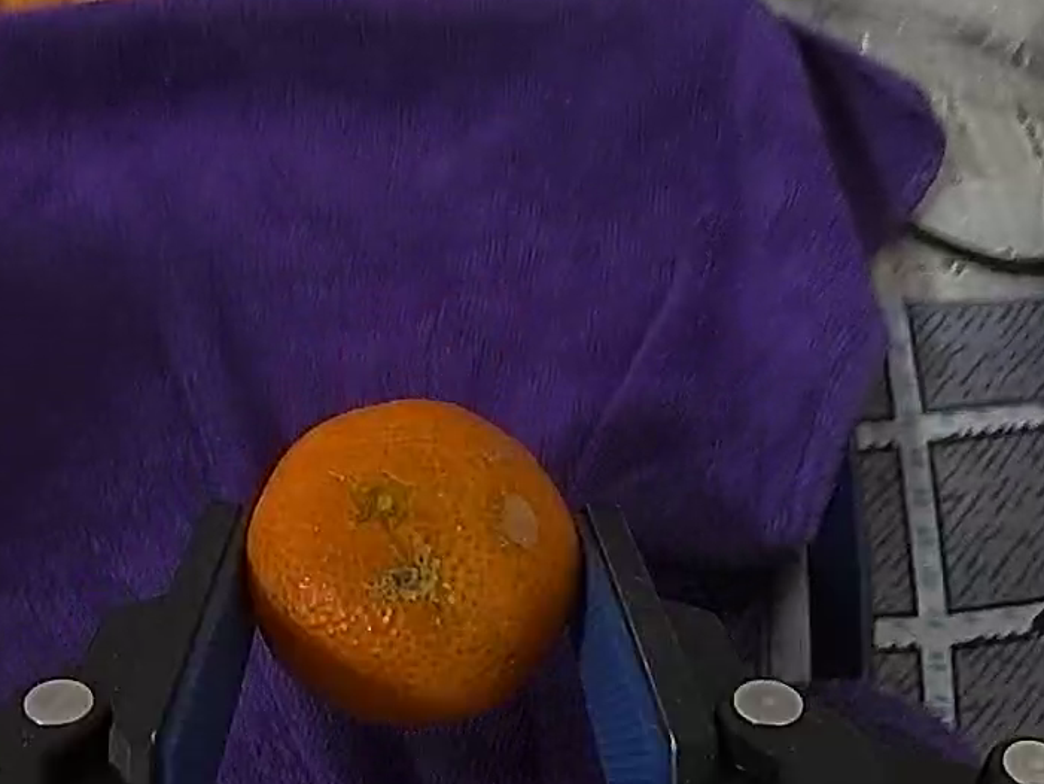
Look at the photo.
the oval orange fruit @ <407, 534>_width: 3.8 centimetres
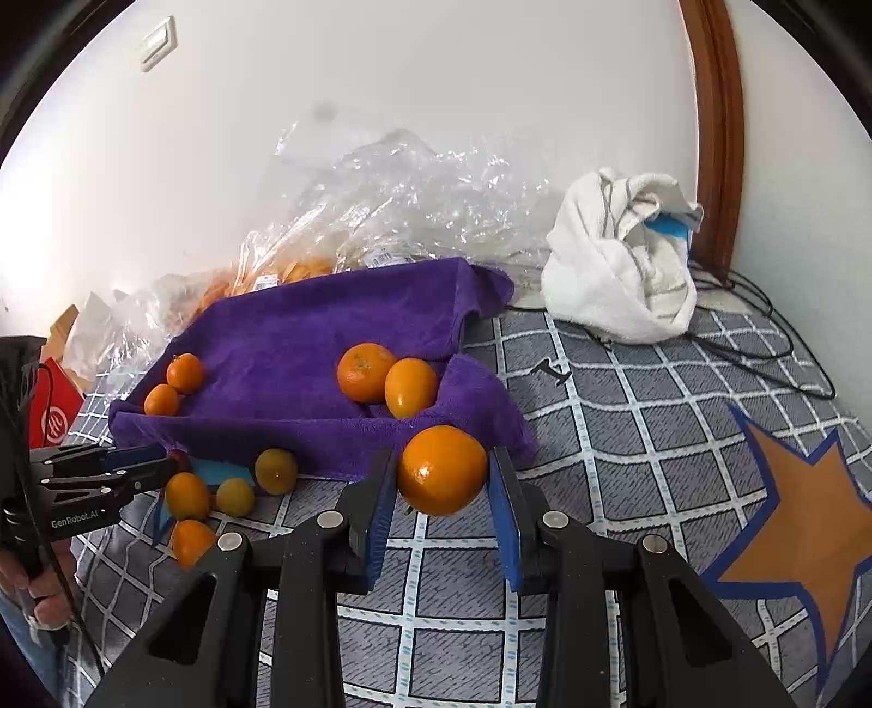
the oval orange @ <443, 463>_width: 2.9 centimetres
